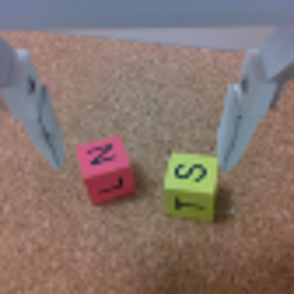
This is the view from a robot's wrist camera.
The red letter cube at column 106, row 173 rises 0.035 m from the table.
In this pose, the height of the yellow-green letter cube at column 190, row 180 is 0.035 m.
